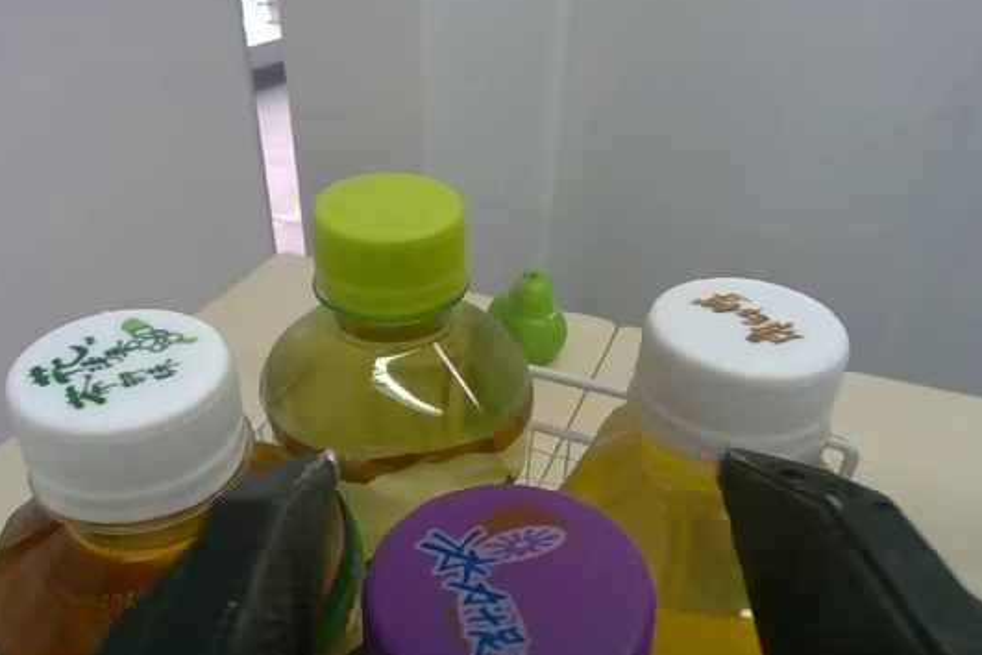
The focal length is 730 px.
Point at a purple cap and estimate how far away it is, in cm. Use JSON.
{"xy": [511, 596], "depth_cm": 7.7}
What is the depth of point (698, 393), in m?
0.12
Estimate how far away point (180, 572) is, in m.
0.07
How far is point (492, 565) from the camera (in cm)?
8.0
